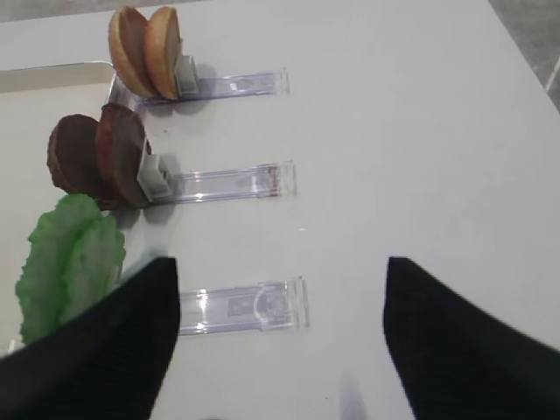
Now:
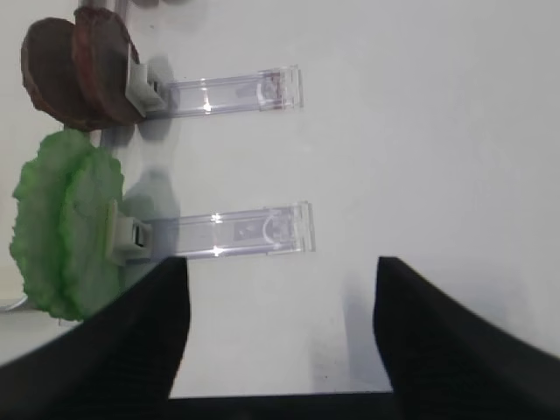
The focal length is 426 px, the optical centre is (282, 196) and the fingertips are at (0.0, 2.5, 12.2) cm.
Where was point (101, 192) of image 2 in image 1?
[105, 257]
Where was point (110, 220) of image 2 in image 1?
[109, 283]
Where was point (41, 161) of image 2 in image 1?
[57, 214]
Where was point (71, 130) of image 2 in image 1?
[86, 196]
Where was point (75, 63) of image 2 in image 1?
[97, 145]
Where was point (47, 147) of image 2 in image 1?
[64, 203]
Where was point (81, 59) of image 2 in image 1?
[103, 142]
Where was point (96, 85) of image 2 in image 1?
[113, 165]
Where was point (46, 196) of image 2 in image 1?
[57, 246]
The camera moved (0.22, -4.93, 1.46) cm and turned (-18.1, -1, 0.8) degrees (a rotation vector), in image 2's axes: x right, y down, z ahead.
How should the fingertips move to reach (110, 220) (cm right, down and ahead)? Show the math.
In image 1: (109, 283)
Lens distortion: small
Without the rotation = (109, 283) rotated by (18.1, 1, -0.8) degrees = (120, 149)
Parallax in y = 149 - 220 = -71 px
Pixels from centre = 149 - 196 = -47 px
Depth = (focal length * move down - pixels from centre * move ahead) / parallax = (426 * (-4.93) - (-47) * 1.46) / (-71) = (-2100.18 - (-68.62)) / (-71) = -2031.56 / (-71) = 28.6 cm
Right of the camera = (x - centre x) * depth / focal length = (110 - 282) * 28.6 / 426 = -11.5 cm
Down from the camera = (y - centre y) * depth / focal length = (220 - 196) * 28.6 / 426 = 1.6 cm
Offset = (right, down, depth) - fingertips = (-11.5, 1.6, 28.6) - (0.0, 2.5, 12.2) = (-11.5, -0.9, 16.4) cm
Between the fingers? no
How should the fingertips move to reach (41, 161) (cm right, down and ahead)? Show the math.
In image 1: (57, 214)
Lens distortion: small
Without the rotation = (57, 214) rotated by (18.1, 1, -0.8) degrees = (58, 80)
Parallax in y = 80 - 161 = -81 px
Pixels from centre = 80 - 196 = -116 px
Depth = (focal length * move down - pixels from centre * move ahead) / parallax = (426 * (-4.93) - (-116) * 1.46) / (-81) = (-2100.18 - (-169.36)) / (-81) = -1930.82 / (-81) = 23.8 cm
Right of the camera ≈ -13.3 cm
Down from the camera ≈ -1.9 cm
Offset = (right, down, depth) - fingertips = (-13.3, -1.9, 23.8) - (0.0, 2.5, 12.2) = (-13.3, -4.4, 11.6) cm
Between the fingers? no
